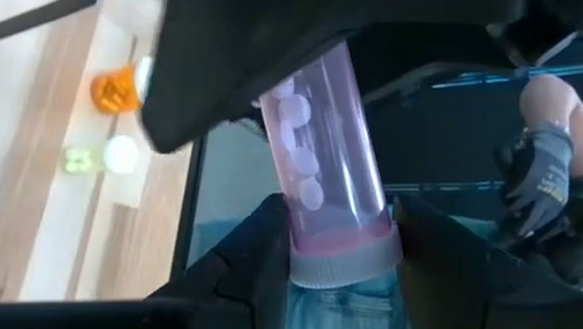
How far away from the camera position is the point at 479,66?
117mm

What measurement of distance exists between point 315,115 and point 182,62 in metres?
0.029

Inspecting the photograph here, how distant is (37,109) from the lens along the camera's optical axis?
1.083 feet

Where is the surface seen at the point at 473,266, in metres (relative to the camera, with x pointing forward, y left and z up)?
(0.069, -0.029, -0.016)

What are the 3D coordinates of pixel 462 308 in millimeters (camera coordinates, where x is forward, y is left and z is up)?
(65, -25, -21)

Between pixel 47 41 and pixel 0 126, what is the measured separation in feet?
0.254

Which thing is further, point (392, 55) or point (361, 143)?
point (392, 55)

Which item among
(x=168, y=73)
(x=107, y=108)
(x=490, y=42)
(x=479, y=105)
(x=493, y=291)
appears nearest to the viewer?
(x=493, y=291)

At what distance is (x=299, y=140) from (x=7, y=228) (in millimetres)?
301

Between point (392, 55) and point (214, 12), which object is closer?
point (214, 12)

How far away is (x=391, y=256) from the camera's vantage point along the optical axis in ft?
0.291

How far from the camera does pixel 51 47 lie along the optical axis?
0.341m

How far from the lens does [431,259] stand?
75mm

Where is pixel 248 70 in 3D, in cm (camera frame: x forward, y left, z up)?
(7.5, 0.7, 1.6)

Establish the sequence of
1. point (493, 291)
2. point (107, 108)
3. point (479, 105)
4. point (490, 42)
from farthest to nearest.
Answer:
point (479, 105) → point (107, 108) → point (490, 42) → point (493, 291)

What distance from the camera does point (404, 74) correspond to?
122mm

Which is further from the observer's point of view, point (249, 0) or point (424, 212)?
point (424, 212)

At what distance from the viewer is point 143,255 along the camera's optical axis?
41.0 cm

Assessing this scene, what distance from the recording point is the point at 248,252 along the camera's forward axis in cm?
7.5

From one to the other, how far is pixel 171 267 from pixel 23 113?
7.87 inches

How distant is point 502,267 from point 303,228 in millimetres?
37

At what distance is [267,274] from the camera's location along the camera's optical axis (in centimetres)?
7.0

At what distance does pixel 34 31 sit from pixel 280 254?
0.337 m
